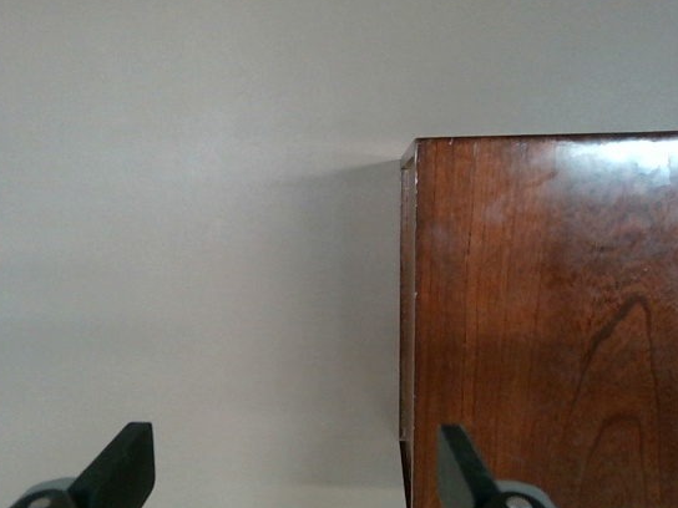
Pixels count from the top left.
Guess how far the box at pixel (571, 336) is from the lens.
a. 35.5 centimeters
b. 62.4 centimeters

a

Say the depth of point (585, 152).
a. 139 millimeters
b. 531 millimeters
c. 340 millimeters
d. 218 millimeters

c

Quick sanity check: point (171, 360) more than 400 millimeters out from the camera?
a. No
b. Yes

b

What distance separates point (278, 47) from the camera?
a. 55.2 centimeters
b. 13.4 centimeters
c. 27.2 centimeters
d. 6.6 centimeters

a

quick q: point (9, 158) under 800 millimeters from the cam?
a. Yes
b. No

a

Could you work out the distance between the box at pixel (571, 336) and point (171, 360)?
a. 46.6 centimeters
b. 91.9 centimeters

a

